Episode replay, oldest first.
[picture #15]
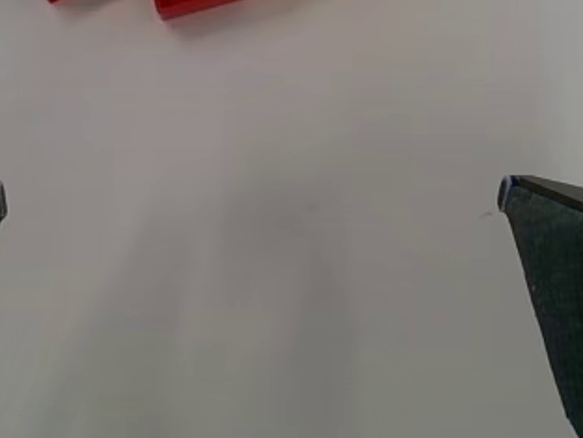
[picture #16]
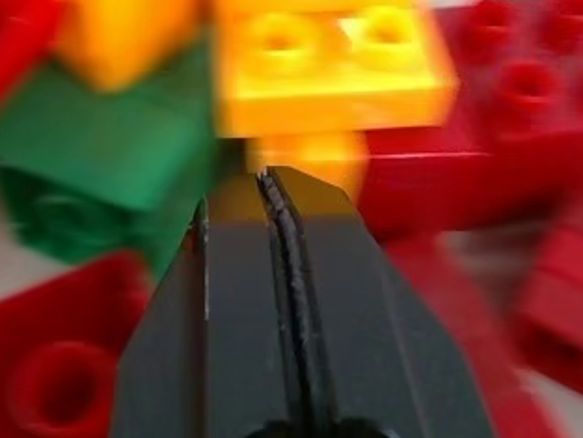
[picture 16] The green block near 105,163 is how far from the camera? From the lens, the green block near 105,163 is about 102 millimeters away.
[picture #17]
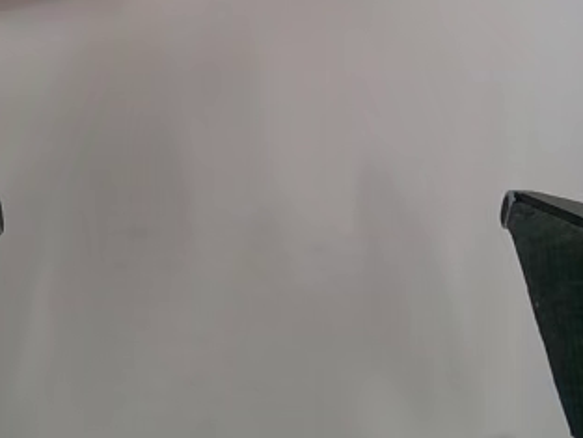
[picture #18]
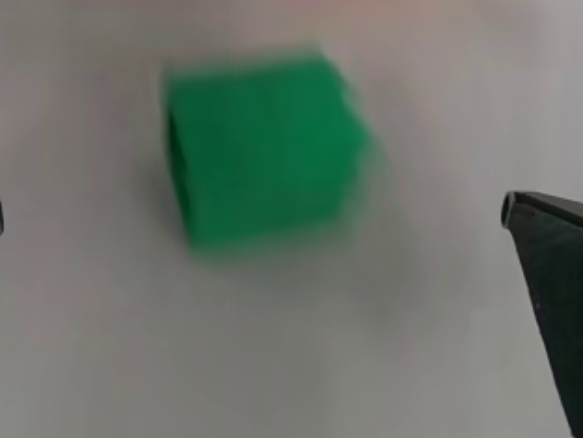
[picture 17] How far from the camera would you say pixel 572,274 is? The camera is separated from pixel 572,274 by 91 millimeters.
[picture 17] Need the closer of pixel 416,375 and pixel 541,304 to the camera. Of pixel 416,375 and pixel 541,304, the one in front from the camera's view is pixel 541,304.
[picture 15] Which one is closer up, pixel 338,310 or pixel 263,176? Of pixel 338,310 and pixel 263,176, the shallower in depth is pixel 338,310.
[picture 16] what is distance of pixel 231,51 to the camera Looking through the camera, pixel 231,51 is about 106 millimeters away.
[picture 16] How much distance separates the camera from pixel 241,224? Pixel 241,224 appears at a camera distance of 79 millimeters.
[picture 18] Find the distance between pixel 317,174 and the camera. The distance from the camera to pixel 317,174 is 154 millimeters.
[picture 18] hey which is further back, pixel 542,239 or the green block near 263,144 Seen from the camera, of pixel 542,239 and the green block near 263,144 the further one is the green block near 263,144.
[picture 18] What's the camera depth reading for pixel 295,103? The depth of pixel 295,103 is 159 millimeters.
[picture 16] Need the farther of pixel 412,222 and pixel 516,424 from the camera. Comparing how far pixel 412,222 and pixel 516,424 are from the camera, the farther is pixel 412,222.
